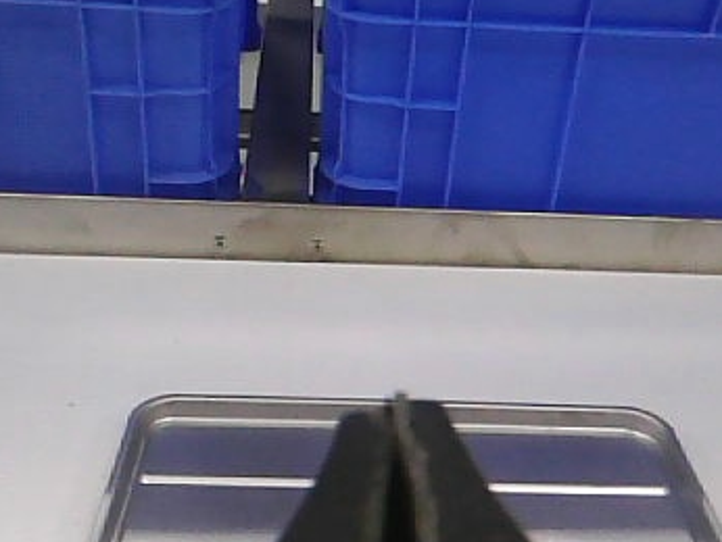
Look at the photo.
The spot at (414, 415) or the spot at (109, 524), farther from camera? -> The spot at (109, 524)
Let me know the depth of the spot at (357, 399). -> 47.8cm
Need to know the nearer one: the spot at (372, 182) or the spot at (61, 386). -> The spot at (61, 386)
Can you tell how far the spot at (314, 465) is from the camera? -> 43.4cm
